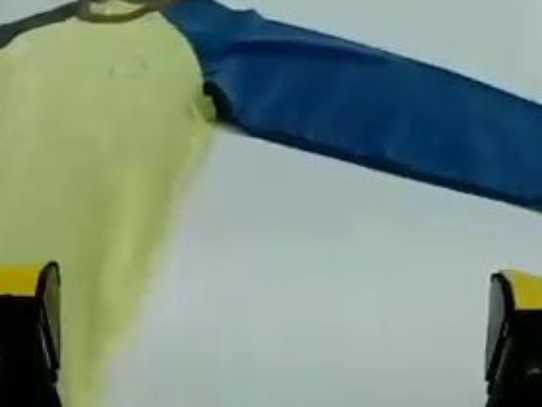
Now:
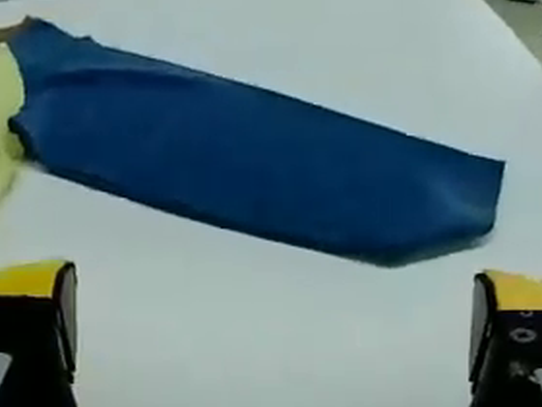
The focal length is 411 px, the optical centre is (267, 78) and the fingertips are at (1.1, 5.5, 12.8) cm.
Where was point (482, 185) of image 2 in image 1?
out of view
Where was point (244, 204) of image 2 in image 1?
[444, 164]
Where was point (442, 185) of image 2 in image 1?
out of view
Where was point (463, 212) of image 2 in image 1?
out of view
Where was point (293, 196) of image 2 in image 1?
[481, 157]
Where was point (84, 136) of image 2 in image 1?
[280, 101]
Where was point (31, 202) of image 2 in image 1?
[229, 164]
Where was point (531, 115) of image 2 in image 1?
out of view
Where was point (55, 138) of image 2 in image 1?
[251, 102]
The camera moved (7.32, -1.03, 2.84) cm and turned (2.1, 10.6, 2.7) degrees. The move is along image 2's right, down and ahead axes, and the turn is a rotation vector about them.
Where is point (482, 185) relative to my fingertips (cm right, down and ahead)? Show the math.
Match in image 1: out of view, so can't triangulate
Estimated depth ≈ 19.7 cm
Right of the camera ≈ 11.8 cm
Down from the camera ≈ 5.8 cm
From the fingertips = (right, down, depth) - fingertips = (11.8, 5.8, 19.7) - (1.1, 5.5, 12.8) = (10.7, 0.3, 6.9) cm
Is that point where the fingertips would close? no
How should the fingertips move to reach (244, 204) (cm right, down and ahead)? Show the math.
Match in image 1: (444, 164)
Lens distortion: too large to triangulate
Estimated depth ≈ 19.7 cm
Right of the camera ≈ -1.1 cm
Down from the camera ≈ 6.3 cm
From the fingertips = (right, down, depth) - fingertips = (-1.1, 6.3, 19.7) - (1.1, 5.5, 12.8) = (-2.2, 0.8, 6.9) cm
Is that point where the fingertips would close? no
